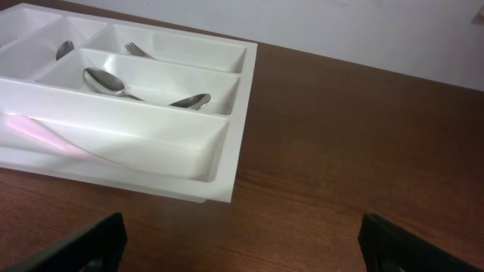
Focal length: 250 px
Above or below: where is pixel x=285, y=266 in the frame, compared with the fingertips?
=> below
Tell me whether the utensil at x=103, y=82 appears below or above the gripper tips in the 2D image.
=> above
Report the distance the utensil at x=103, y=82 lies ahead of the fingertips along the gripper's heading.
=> 279 millimetres
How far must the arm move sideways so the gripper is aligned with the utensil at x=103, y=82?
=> left by 199 millimetres
